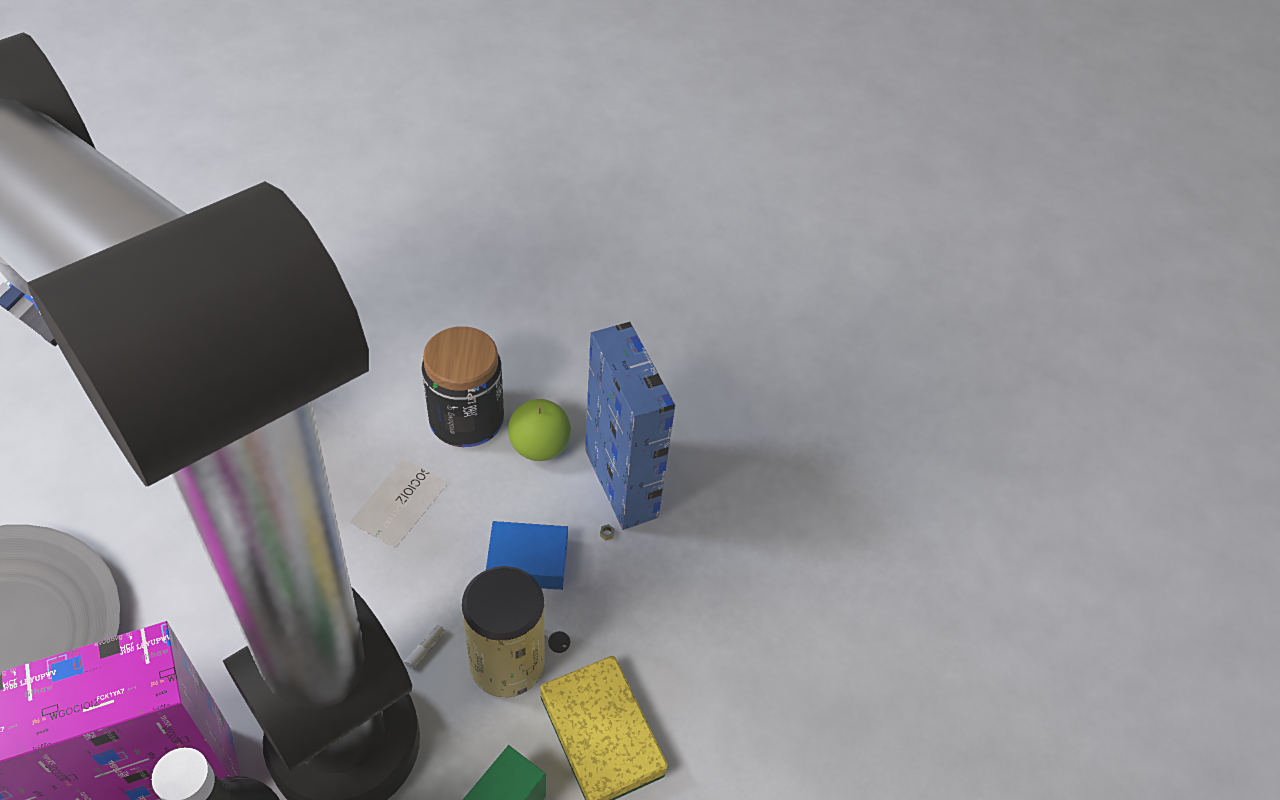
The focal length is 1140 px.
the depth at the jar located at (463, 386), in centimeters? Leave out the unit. 106.8
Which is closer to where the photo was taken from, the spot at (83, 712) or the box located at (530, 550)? spot at (83, 712)
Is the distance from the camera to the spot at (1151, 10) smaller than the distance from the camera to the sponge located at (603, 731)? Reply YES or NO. NO
